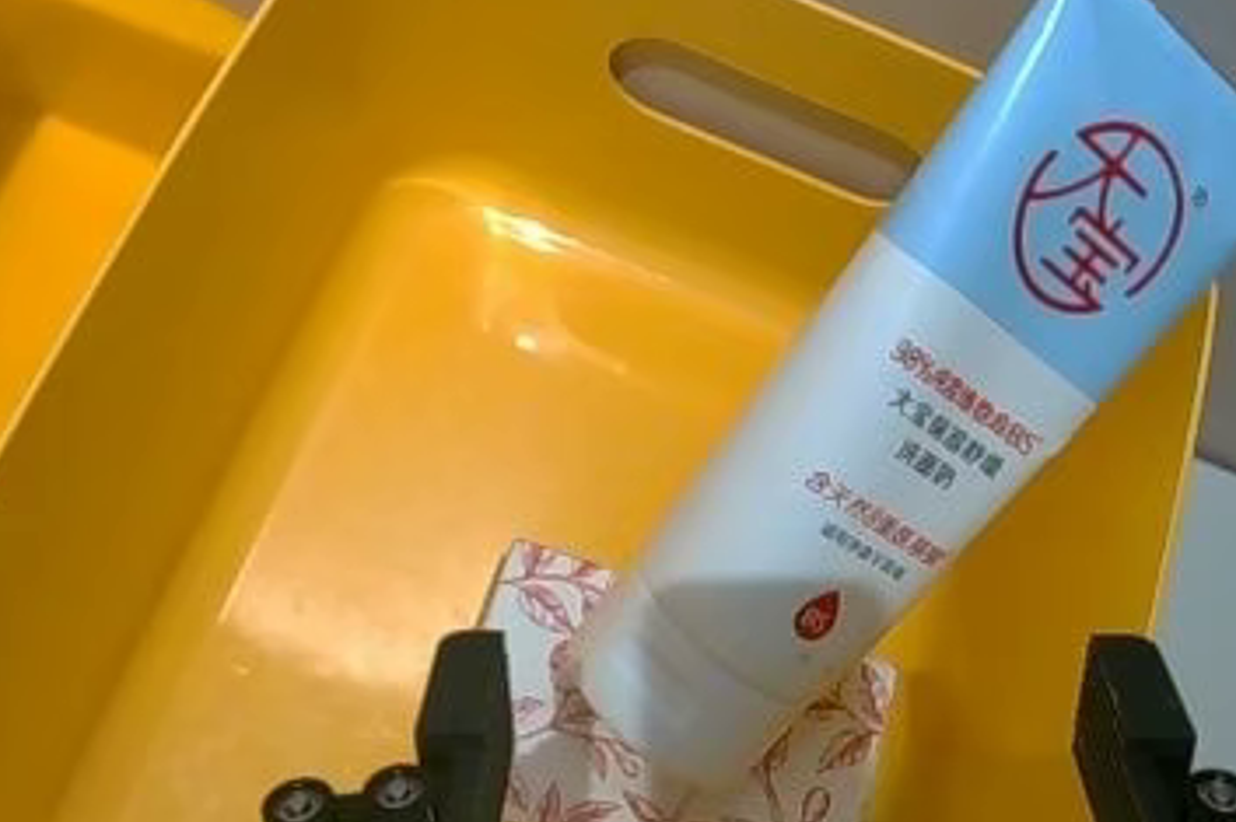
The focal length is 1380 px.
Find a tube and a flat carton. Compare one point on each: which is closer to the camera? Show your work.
Tube: at (954, 442), depth ≈ 23.1 cm
Flat carton: at (691, 771), depth ≈ 28.7 cm
Compare the depths: 23.1 < 28.7
Closer to the camera: tube
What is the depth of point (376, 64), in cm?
33.0
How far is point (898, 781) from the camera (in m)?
0.349
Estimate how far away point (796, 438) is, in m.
0.240
